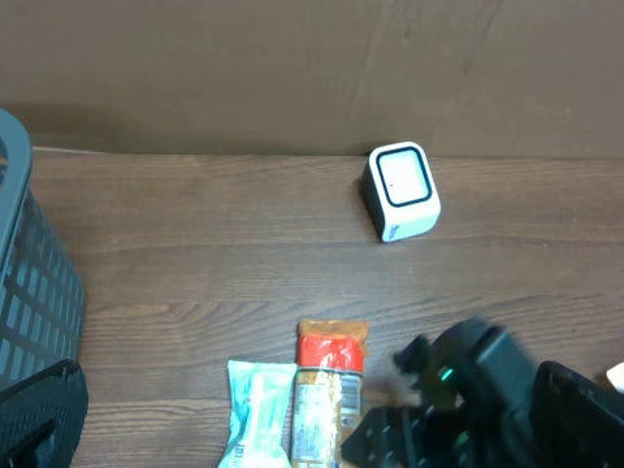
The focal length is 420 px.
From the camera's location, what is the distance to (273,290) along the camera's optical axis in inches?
23.30

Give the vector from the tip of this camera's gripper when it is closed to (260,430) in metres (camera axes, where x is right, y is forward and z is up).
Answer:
(-0.057, 0.389, -0.194)

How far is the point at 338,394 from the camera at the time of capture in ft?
1.670

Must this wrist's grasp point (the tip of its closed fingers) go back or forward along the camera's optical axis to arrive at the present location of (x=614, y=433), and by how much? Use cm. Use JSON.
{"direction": "back", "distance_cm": 3.0}

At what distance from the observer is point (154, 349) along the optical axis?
0.537 metres

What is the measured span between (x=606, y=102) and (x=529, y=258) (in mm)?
266

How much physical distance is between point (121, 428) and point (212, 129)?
0.433 m

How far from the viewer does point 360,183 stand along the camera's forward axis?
69.5 centimetres

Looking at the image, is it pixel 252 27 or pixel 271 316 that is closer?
pixel 252 27

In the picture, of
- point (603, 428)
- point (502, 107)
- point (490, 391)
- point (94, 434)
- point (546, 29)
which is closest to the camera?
point (603, 428)

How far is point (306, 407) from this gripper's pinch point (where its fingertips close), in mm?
445

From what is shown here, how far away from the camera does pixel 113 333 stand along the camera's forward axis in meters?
0.541

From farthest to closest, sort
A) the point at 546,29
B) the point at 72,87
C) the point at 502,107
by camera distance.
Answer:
the point at 502,107, the point at 72,87, the point at 546,29

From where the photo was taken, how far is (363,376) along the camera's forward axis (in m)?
0.548

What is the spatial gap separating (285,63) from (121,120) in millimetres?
270

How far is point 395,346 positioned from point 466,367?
0.840 feet

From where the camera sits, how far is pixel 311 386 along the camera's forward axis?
50.9 cm

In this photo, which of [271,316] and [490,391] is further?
[271,316]

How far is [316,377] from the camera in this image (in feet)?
1.681

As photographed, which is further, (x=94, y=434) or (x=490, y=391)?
(x=94, y=434)

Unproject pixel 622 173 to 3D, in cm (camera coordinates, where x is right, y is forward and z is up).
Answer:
(56.2, 76.8, 11.0)

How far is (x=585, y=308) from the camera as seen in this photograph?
24.79 inches

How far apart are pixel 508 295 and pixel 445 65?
342 millimetres

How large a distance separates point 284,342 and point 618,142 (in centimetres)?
67.3

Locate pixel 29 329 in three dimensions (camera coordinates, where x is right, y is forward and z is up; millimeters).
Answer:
(-254, 371, -86)

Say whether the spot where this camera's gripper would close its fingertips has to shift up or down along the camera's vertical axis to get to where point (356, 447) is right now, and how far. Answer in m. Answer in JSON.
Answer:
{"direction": "down", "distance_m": 0.180}

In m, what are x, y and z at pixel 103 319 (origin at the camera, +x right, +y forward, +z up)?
(-0.275, 0.548, -0.112)
